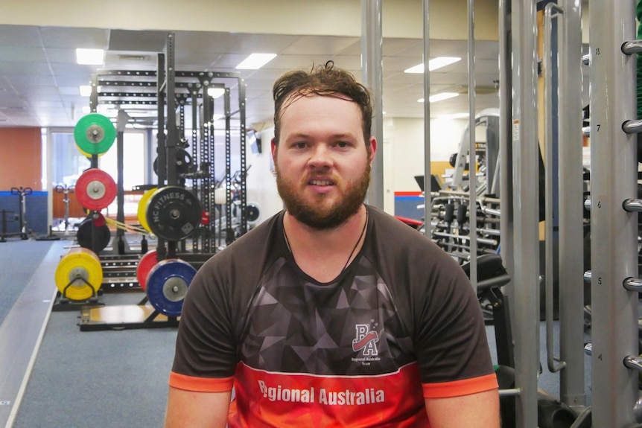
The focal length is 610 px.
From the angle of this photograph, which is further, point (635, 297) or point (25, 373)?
point (25, 373)

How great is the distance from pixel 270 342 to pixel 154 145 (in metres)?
14.2

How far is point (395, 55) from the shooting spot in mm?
6668

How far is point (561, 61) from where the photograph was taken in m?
1.84

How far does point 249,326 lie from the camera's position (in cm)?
119

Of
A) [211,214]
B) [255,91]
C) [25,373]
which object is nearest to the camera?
[25,373]

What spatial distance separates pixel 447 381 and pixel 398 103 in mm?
9614

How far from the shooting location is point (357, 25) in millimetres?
5730

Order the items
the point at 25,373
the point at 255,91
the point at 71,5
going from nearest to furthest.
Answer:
1. the point at 25,373
2. the point at 71,5
3. the point at 255,91

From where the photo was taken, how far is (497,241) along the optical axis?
4.29m

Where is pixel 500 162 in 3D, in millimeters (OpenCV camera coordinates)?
(540, -155, 1834)

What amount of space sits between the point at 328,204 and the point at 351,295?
0.18 m

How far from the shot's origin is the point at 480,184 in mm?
5637

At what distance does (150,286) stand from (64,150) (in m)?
11.5

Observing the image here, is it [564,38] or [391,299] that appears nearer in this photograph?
[391,299]

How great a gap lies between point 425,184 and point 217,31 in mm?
4397

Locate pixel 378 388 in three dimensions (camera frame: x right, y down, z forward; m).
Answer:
(0.11, 0.33, 1.15)

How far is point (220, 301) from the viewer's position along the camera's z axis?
1.19m

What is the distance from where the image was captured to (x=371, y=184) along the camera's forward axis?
1.65 metres

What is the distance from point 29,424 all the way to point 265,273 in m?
1.90

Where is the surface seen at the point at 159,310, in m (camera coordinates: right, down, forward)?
(-1.12, 0.67, 4.23)

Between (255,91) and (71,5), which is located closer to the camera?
(71,5)

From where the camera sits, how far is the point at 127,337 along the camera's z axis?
4.16m
